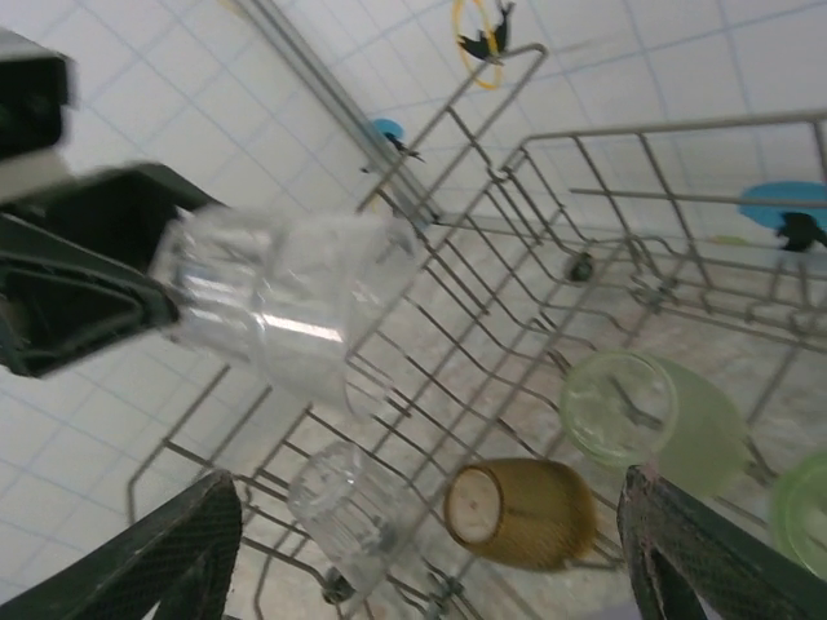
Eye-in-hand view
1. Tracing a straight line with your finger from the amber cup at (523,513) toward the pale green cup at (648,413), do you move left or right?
right
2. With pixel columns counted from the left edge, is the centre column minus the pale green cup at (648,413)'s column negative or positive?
negative
